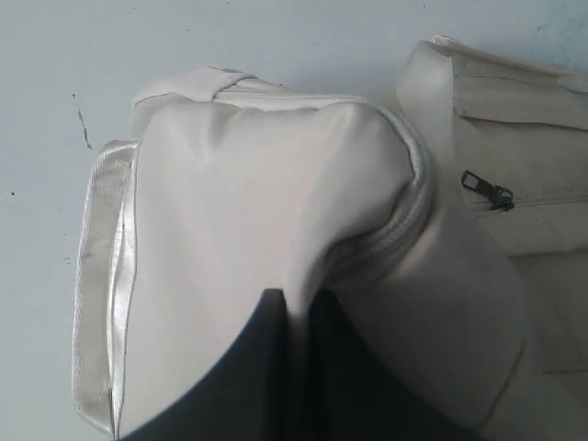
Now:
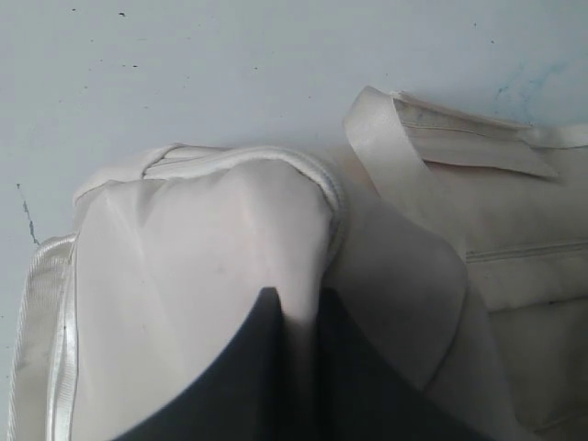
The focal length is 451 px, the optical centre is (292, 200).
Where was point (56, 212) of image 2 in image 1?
[107, 121]
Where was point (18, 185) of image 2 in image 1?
[74, 95]
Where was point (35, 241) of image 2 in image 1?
[88, 146]
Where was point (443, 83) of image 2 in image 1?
[481, 18]
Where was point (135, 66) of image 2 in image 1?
out of view
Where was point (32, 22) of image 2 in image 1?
out of view
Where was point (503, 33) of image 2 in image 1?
out of view
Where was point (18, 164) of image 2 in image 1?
[74, 76]
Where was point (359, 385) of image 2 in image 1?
on the gripper
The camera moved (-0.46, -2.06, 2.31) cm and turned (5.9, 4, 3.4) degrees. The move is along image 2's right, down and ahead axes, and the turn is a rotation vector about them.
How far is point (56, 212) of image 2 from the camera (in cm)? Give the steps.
In image 1: (107, 121)
Lens distortion: small
Corrected for the turn = (107, 121) rotated by (-5.9, -4, -3.4) degrees = (68, 179)
Parallax in y = 179 - 212 = -33 px
Pixels from centre = 179 - 200 = -21 px
Depth = (focal length * move down - pixels from centre * move ahead) / parallax = (451 * (-2.06) - (-21) * 2.31) / (-33) = (-929.06 - (-48.51)) / (-33) = -880.55 / (-33) = 26.7 cm
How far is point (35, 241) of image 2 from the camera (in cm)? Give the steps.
In image 1: (88, 146)
Lens distortion: small
Corrected for the turn = (88, 146) rotated by (-5.9, -4, -3.4) degrees = (49, 205)
Parallax in y = 205 - 241 = -36 px
Pixels from centre = 205 - 200 = 5 px
Depth = (focal length * move down - pixels from centre * move ahead) / parallax = (451 * (-2.06) - 5 * 2.31) / (-36) = (-929.06 - 11.55) / (-36) = -940.61 / (-36) = 26.1 cm
